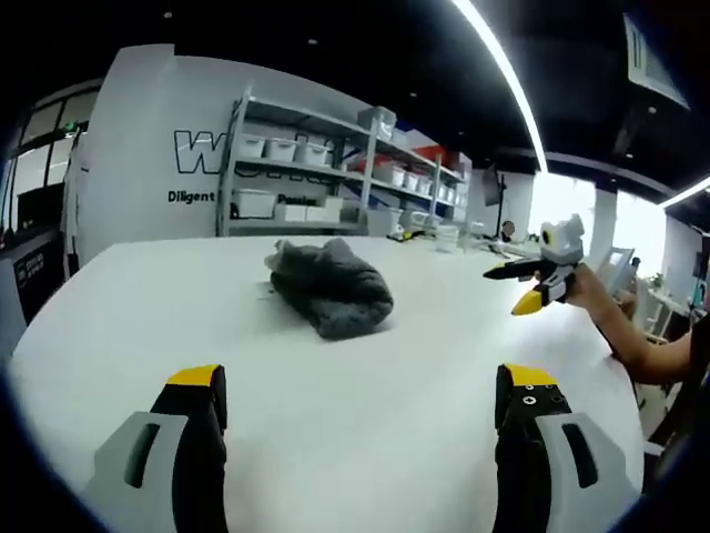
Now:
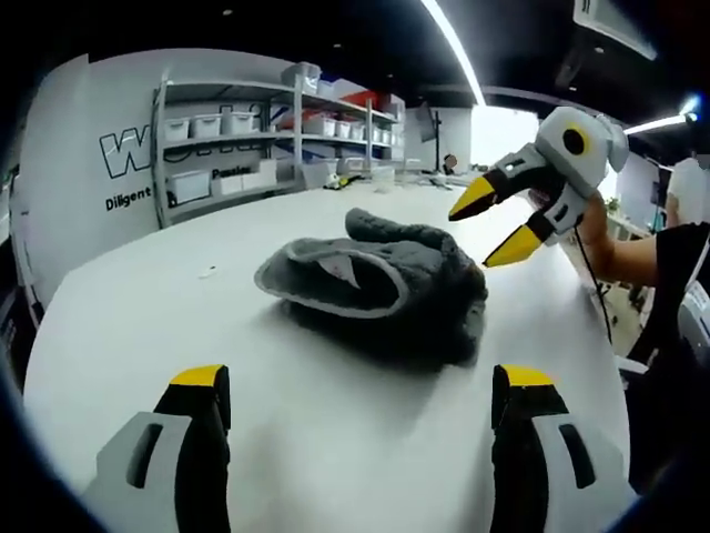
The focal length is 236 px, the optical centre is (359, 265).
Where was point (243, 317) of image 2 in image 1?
[295, 349]
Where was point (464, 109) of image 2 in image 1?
[528, 175]
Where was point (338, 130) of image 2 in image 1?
[406, 181]
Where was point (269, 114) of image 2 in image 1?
[342, 153]
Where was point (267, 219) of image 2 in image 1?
hidden
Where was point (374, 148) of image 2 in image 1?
[438, 205]
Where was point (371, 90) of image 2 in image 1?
[441, 145]
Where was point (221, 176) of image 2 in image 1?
[286, 202]
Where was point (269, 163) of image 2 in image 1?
[335, 201]
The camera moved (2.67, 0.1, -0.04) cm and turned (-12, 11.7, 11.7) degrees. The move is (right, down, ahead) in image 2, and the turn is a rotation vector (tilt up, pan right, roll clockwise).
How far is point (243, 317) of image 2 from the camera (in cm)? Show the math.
Same point in image 1: (295, 349)
Lens distortion: too large to triangulate
Depth ≈ 23.6 cm
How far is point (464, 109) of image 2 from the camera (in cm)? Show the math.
Same point in image 1: (528, 175)
Lens distortion: too large to triangulate
Depth ≈ 477.4 cm
